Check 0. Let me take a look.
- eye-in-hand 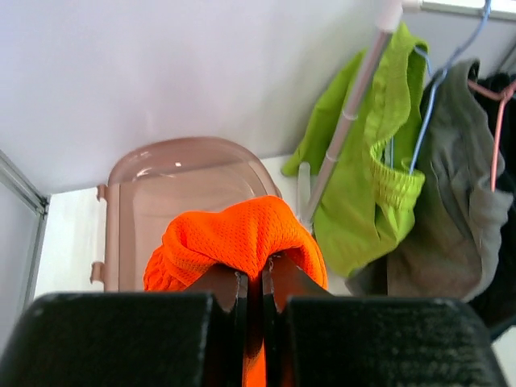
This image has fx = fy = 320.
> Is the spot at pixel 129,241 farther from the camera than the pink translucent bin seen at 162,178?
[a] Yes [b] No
[b]
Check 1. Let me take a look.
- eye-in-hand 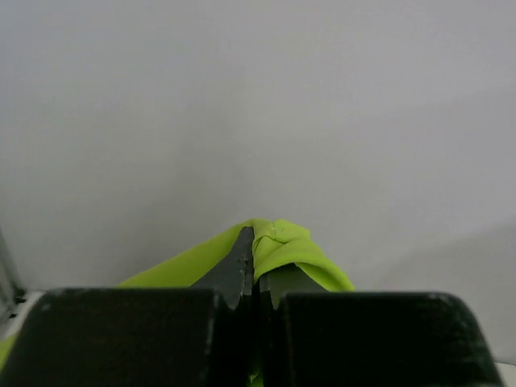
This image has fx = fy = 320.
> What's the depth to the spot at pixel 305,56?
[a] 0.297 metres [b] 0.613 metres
[a]
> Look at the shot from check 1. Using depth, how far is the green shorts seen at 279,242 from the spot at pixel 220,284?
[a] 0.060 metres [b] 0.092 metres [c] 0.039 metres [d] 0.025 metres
[c]
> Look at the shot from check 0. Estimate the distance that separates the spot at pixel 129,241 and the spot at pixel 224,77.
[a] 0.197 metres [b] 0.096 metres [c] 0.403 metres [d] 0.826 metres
[c]
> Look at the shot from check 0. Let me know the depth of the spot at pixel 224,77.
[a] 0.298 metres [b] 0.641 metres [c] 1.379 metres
[b]
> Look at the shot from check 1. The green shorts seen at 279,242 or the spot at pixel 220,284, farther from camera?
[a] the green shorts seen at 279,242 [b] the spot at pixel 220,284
[a]
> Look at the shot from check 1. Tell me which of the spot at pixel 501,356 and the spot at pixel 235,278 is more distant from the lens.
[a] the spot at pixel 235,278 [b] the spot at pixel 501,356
[b]
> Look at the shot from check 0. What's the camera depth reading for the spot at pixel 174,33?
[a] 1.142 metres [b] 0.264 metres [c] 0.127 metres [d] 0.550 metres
[d]
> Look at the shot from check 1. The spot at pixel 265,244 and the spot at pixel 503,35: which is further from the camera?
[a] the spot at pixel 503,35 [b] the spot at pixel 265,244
[a]
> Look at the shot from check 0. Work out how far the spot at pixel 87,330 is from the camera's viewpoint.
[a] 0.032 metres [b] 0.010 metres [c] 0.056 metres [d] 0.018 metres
[a]
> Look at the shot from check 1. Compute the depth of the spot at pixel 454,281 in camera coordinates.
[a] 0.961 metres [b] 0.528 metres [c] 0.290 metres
[b]
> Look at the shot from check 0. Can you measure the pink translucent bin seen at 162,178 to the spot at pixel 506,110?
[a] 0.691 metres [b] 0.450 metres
[a]
